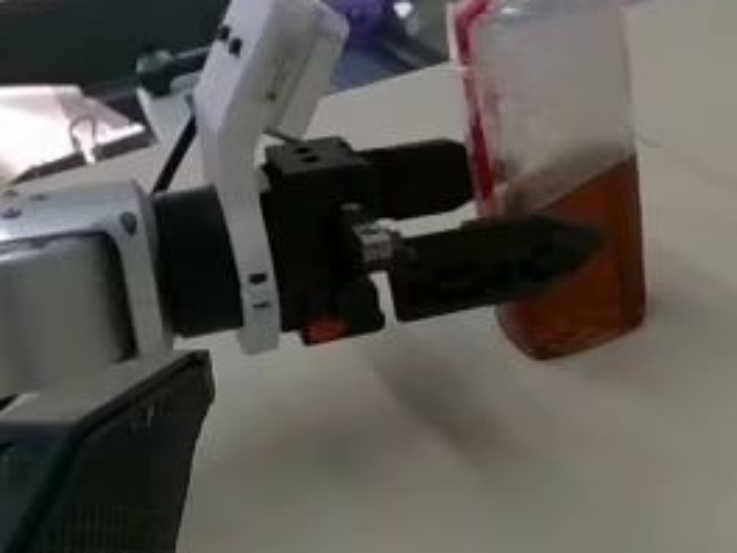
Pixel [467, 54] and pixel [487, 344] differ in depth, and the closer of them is pixel [467, 54].
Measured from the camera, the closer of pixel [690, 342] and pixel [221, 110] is pixel [221, 110].
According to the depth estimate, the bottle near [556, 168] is 36.2 cm from the camera.
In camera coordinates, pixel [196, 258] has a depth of 33.3 cm.
